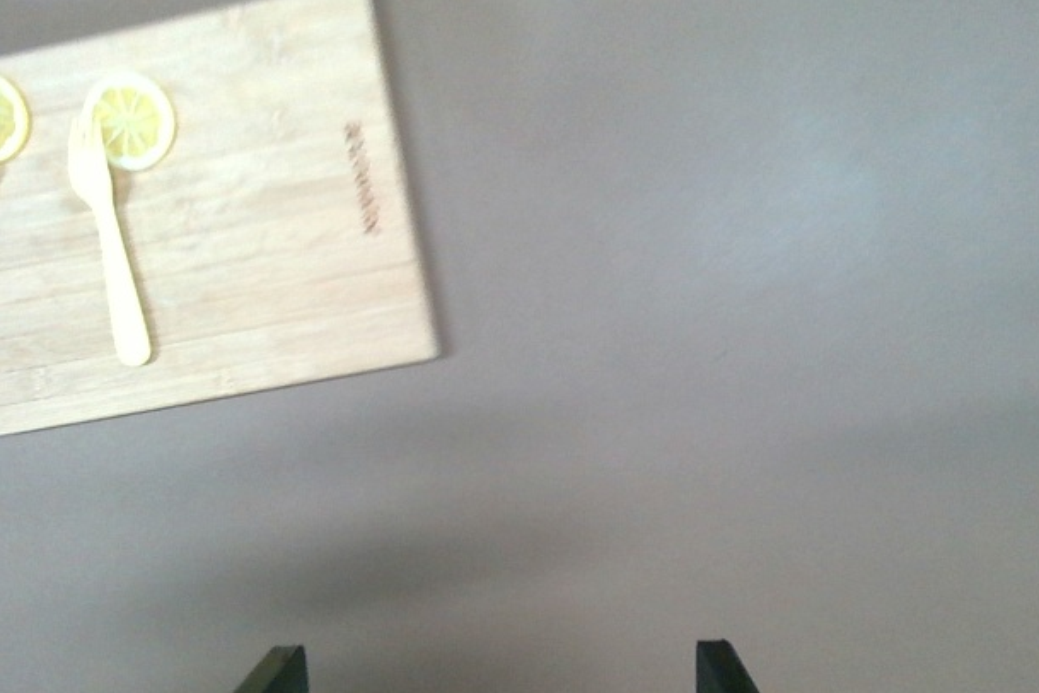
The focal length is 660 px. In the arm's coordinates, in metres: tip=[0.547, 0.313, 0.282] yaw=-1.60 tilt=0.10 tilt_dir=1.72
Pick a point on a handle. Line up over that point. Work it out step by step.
Handle: at (125, 308)
Going straight down, the gripper lands at: (568, 442)
Error right in the picture: about -0.285 m
Error up in the picture: about 0.092 m
Picture right, in the arm's axes = (cos(yaw), sin(yaw)) = (cos(-1.60), sin(-1.60)) = (-0.029, -1.000)
Picture up, in the arm's axes = (-sin(yaw), cos(yaw)) = (1.000, -0.029)
Move = error right * picture right + error up * picture up = -0.285 * (-0.029, -1.000) + 0.092 * (1.000, -0.029) = (0.100, 0.282) m
New position = tip + move = (0.547, 0.313) + (0.100, 0.282) = (0.647, 0.595) m
Length of the move = sqrt(0.100^2 + 0.282^2) = 0.299 m
Lined up before moving (within 0.02 m)? 0.299 >= 0.02, so no
